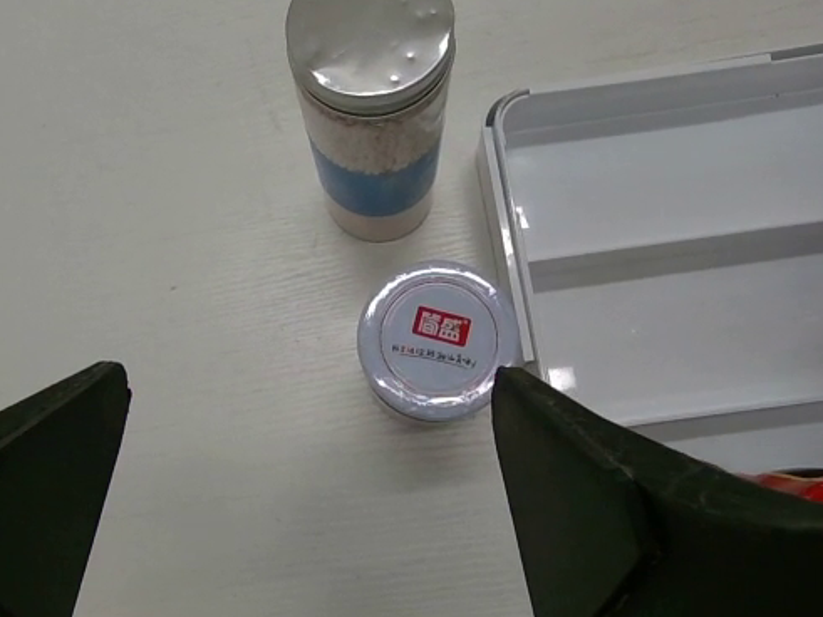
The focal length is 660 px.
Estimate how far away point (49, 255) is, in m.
0.37
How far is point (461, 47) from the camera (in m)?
0.38
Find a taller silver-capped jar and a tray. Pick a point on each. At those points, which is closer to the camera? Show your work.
Taller silver-capped jar: pixel (369, 22), depth ≈ 21.8 cm
Tray: pixel (683, 217), depth ≈ 33.8 cm
Comparison: 21.8 < 33.8
Answer: taller silver-capped jar
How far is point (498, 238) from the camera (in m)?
0.32
